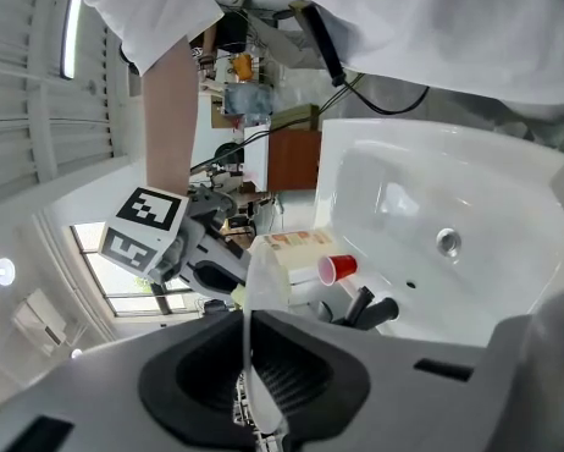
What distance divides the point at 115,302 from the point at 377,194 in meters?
6.249

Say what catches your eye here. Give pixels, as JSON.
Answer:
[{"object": "white plate", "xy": [264, 275]}]

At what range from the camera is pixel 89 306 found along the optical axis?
9.607ft

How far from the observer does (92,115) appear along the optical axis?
157.0 cm

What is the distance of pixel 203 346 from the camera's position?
6.2 centimetres

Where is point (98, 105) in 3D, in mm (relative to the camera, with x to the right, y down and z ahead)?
(-2801, -1952, 1685)

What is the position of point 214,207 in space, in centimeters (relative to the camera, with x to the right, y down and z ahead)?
(-8.3, -2.4, 21.5)

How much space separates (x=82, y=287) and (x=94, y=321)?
3.217 feet

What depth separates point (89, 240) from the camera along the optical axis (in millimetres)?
2879

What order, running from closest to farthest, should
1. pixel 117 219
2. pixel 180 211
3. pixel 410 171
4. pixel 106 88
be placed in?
1. pixel 117 219
2. pixel 180 211
3. pixel 410 171
4. pixel 106 88

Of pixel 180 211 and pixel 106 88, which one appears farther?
pixel 106 88

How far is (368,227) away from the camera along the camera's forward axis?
42.6cm

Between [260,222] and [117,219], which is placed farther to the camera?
[260,222]

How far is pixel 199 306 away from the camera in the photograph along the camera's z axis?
15.382ft

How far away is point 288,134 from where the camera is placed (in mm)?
1087

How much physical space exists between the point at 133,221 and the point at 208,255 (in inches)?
3.41

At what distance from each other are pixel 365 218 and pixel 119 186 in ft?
12.686

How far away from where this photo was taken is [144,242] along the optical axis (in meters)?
0.134
